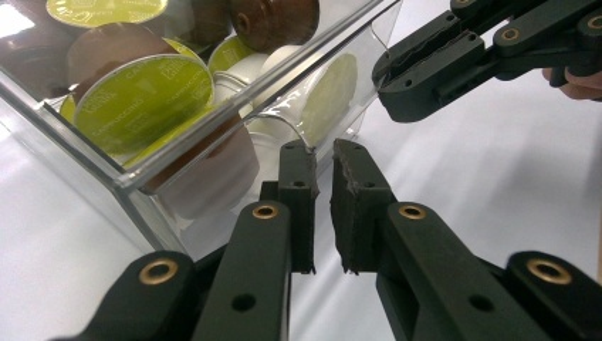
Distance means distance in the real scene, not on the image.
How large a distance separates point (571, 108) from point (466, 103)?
9.7 cm

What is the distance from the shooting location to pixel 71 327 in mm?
146

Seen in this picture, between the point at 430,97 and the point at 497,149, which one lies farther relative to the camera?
the point at 497,149

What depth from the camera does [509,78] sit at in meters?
0.120

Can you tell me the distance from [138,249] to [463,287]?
0.171m

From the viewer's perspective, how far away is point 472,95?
0.893 feet

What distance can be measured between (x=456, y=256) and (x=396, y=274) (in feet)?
0.047

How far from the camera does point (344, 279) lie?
0.169 m

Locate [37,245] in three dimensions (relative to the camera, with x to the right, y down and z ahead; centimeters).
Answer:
(-14.4, 4.1, 16.7)

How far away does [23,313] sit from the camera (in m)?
0.148

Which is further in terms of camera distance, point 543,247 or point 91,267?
point 543,247

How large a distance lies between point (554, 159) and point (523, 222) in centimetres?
7.4

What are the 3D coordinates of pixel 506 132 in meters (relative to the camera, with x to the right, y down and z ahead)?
(0.166, -0.031, 0.247)

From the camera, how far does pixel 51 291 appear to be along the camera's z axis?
15.4cm

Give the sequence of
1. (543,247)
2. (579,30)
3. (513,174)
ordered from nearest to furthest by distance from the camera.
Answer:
(579,30) < (543,247) < (513,174)

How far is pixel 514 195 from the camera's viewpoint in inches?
8.32

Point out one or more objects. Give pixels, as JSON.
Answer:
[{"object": "box", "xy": [234, 142]}]

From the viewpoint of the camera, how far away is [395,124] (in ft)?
0.799
